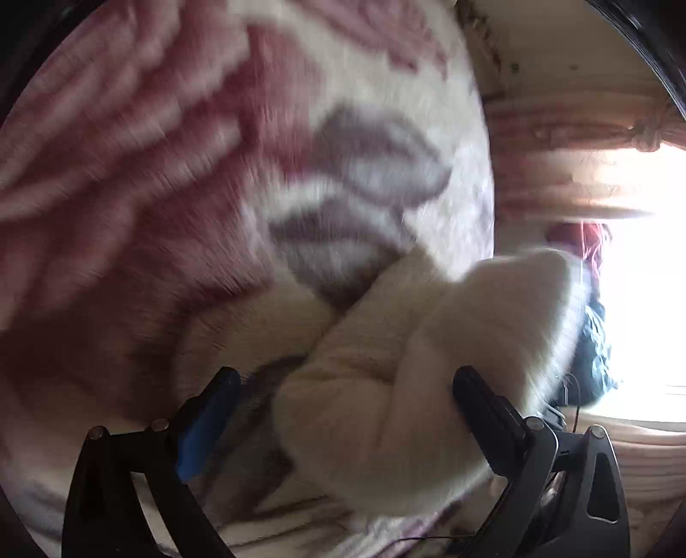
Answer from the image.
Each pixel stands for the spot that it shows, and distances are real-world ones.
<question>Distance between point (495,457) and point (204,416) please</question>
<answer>10 cm</answer>
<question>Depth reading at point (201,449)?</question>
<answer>7 cm</answer>
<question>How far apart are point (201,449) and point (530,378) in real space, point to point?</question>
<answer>14 cm</answer>
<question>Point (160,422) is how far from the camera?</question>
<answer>6 cm</answer>
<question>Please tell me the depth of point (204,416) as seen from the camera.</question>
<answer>8 cm</answer>
